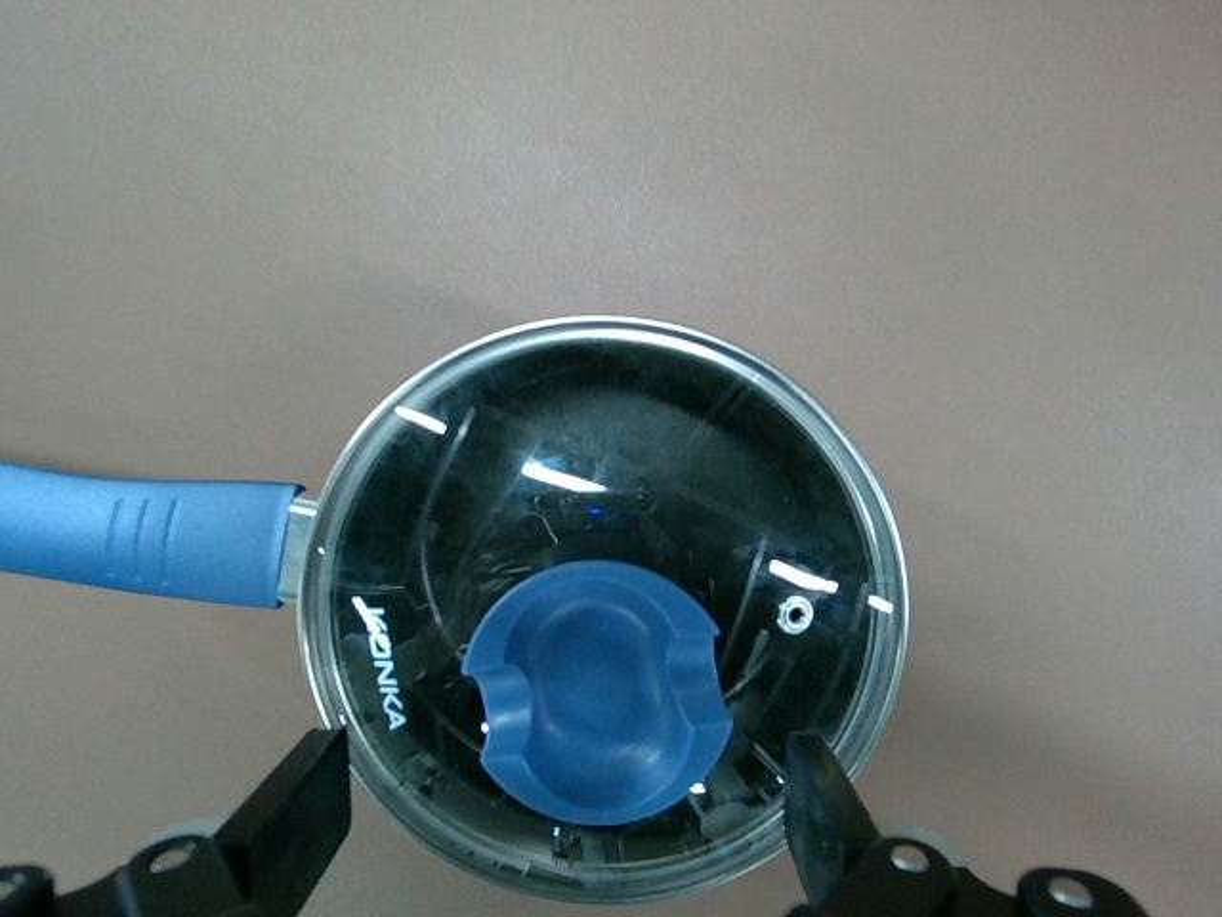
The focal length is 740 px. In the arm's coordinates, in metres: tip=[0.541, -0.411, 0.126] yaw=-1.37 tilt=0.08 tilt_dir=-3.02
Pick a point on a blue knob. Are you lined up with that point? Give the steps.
Blue knob: pixel (596, 709)
Where the gripper would land: (572, 732)
Gap right in the picture ≈ 0.005 m
Gap up in the picture ≈ 0.004 m
Picture right, in the arm's axes = (cos(yaw), sin(yaw)) = (cos(-1.37), sin(-1.37)) = (0.199, -0.980)
Picture up, in the arm's axes = (-sin(yaw), cos(yaw)) = (0.980, 0.199)
Move = gap right · picture right + gap up · picture up = 0.005 · (0.199, -0.980) + 0.004 · (0.980, 0.199) = (0.005, -0.004) m
Target = tip + move = (0.541, -0.411) + (0.005, -0.004) = (0.546, -0.415) m
Distance to move = √(0.005² + (-0.004)²) = 0.006 m
Lined up (within 0.02 m)? 0.006 < 0.02, so yes
